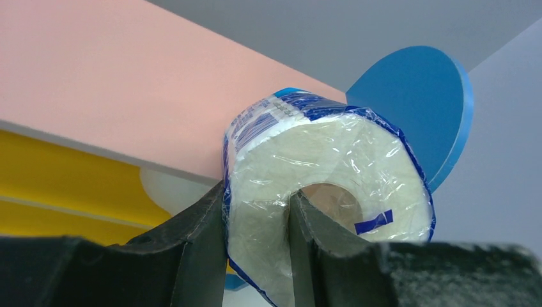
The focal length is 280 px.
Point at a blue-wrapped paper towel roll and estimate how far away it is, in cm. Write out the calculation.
Position in the image: (328, 181)
Edges: (227, 227), (405, 140)
Apparent size = sqrt((405 - 227)^2 + (227 - 140)^2) = 198 px
True size: about 8.5 cm
Depth = focal length * true size / apparent size = 280 * 8.5 / 198 = 12.0 cm
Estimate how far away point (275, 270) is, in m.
0.12
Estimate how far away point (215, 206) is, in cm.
10.6
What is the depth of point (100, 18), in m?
0.25
